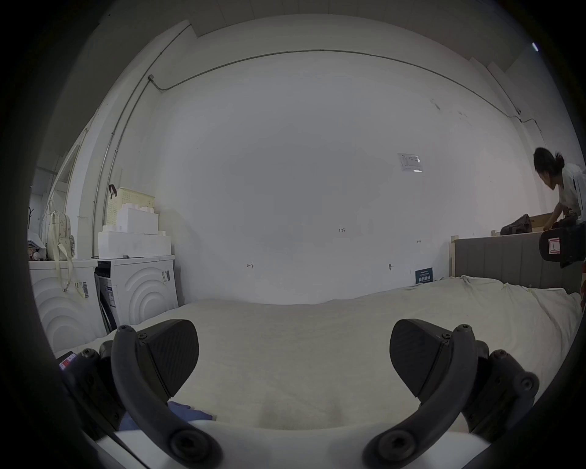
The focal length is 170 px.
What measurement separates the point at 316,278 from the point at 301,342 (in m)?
0.585

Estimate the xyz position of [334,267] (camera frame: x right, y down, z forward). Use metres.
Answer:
(0.271, 0.213, 1.126)

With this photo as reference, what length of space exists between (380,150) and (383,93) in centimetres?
77.0

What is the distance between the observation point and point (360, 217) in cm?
113.7

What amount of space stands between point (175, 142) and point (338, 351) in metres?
2.039

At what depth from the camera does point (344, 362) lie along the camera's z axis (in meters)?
0.414

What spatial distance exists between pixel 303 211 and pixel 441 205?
46.41 inches

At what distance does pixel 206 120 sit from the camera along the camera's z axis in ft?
4.213

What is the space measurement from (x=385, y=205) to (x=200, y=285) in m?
1.510

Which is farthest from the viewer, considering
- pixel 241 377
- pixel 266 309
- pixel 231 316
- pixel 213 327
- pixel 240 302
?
pixel 240 302

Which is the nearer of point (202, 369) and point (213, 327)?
point (202, 369)

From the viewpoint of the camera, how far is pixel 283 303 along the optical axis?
1.133 m

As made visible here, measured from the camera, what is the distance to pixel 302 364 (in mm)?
428

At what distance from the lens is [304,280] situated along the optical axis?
1135mm

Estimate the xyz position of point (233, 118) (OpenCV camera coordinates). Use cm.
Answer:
(-53.2, -104.6, 125.9)

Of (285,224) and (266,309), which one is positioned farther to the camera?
(285,224)

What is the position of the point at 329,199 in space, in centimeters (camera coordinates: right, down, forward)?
(24.7, -24.3, 116.0)

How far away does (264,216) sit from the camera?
1.185m

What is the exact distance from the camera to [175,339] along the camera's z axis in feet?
0.209

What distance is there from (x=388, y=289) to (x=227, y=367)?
111.2cm

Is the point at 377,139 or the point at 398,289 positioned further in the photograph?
the point at 377,139

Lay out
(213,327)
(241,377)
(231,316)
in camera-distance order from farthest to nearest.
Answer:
1. (231,316)
2. (213,327)
3. (241,377)

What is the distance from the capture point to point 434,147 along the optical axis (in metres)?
1.120
